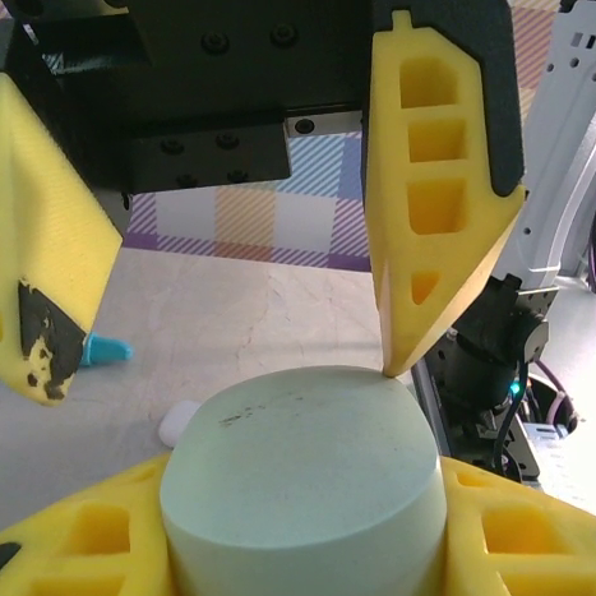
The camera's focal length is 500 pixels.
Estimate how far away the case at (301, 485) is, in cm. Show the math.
Physical size ≈ 3.6 cm
Edge pixels: (161, 485), (443, 485)
Apparent size = 443 − 161 = 282 px
Depth = focal length × physical size ÷ apparent size = 500 × 3.6 ÷ 282 = 6.4 cm
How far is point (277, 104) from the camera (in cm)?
13.4
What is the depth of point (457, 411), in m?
0.464
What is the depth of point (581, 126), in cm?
33.8
